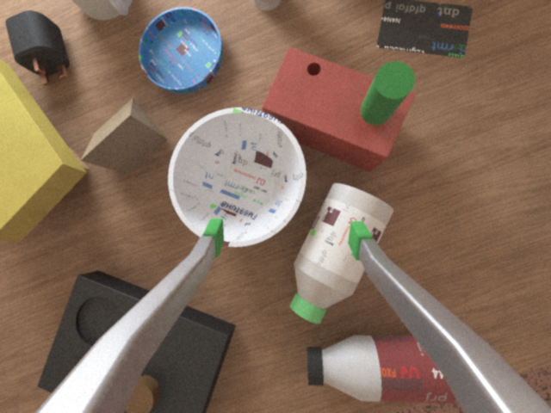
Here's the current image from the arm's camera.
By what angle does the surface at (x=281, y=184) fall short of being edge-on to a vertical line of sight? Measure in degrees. 43°.
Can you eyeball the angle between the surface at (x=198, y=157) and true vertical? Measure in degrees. 28°.
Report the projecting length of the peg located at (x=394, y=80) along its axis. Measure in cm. 4.7 centimeters.
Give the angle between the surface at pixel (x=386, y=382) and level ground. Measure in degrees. 0°.
